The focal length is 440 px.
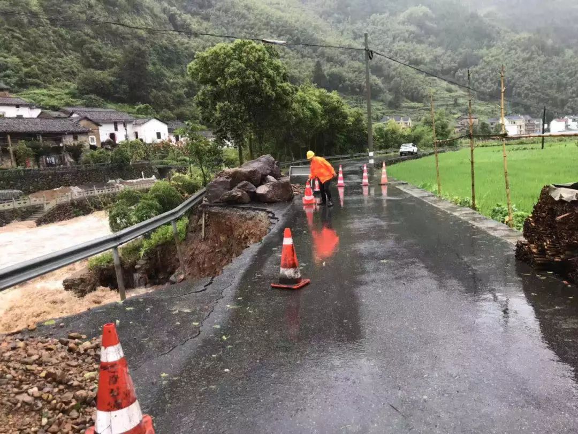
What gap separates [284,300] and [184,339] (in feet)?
4.71

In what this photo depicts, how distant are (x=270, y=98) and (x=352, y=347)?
20566 mm

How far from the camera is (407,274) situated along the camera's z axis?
631cm

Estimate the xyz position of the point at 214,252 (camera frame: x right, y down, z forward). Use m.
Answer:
(-2.08, 0.98, 12.34)

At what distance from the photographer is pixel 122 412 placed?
257 centimetres

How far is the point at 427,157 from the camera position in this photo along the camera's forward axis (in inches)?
1507

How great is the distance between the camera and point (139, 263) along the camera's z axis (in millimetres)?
14422

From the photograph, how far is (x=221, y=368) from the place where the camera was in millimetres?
3799

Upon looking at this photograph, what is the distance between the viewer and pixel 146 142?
6744 cm

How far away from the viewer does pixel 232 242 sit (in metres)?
12.0

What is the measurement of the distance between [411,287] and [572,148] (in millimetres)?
32704

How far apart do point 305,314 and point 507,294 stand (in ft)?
8.07

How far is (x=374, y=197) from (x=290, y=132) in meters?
22.5

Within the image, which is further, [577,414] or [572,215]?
[572,215]

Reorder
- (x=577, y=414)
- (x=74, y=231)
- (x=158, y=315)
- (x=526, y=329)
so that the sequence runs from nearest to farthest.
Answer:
(x=577, y=414) → (x=526, y=329) → (x=158, y=315) → (x=74, y=231)

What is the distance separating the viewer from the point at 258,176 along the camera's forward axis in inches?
613

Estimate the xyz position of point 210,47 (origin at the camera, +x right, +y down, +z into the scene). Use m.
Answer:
(-4.00, -8.61, 22.53)

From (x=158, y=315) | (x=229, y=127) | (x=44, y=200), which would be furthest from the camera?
(x=44, y=200)

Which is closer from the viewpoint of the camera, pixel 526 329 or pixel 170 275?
pixel 526 329

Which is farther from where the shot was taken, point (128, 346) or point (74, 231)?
point (74, 231)

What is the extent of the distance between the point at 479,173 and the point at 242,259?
15.7m

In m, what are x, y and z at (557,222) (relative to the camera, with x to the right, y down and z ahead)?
(3.42, 0.07, 5.64)

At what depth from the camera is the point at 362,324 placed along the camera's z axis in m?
4.60
